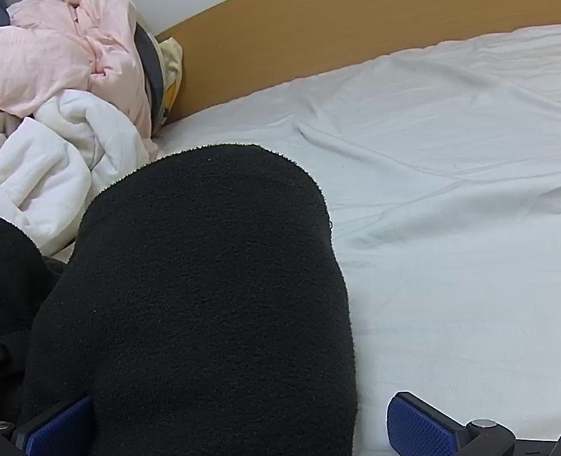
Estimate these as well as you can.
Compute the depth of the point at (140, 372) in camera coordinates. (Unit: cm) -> 11.1 centimeters.
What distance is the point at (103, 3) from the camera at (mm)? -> 725 millimeters.
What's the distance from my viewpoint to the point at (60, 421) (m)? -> 0.095 meters.
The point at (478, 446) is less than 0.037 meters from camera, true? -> Nope.
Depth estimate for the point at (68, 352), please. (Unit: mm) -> 119 millimeters.
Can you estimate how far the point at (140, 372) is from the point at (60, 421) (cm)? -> 2.5 centimeters.
